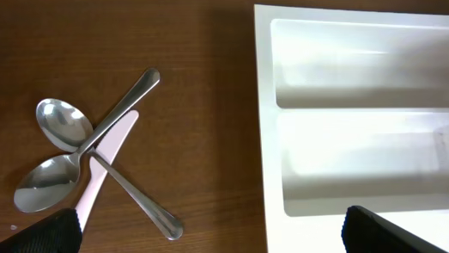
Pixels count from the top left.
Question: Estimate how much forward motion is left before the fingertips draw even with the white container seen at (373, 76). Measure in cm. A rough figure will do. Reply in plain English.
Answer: The white container lies ahead of the gripper tips, along the gripper axis, by 27 cm.

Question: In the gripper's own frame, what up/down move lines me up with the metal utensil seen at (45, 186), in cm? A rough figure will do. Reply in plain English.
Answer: The up/down offset of the metal utensil seen at (45, 186) from the tool axis, in gripper coordinates, is 10 cm down.

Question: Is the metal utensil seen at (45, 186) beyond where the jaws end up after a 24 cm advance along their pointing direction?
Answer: nope

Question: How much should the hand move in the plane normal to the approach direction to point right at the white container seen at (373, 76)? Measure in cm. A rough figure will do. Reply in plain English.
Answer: To center the white container seen at (373, 76) on the tool axis, the gripper moves 20 cm right and 3 cm down.

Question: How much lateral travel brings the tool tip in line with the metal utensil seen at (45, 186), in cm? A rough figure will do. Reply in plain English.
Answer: The side offset from the fingertips to the metal utensil seen at (45, 186) works out to 16 cm left.

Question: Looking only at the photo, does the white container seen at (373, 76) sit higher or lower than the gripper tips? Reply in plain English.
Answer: In the photo, the white container seen at (373, 76) appears higher than the gripper tips.

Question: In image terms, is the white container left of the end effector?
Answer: nope

